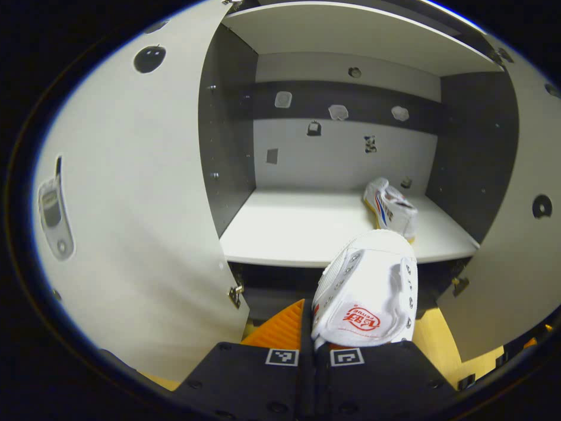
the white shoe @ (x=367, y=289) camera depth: 10.6 centimetres
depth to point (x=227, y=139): 30.2 centimetres
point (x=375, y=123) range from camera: 37.2 centimetres
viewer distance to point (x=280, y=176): 49.0 centimetres
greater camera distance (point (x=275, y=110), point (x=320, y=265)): Point (x=275, y=110)
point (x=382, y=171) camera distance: 43.5 centimetres
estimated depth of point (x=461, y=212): 27.0 centimetres
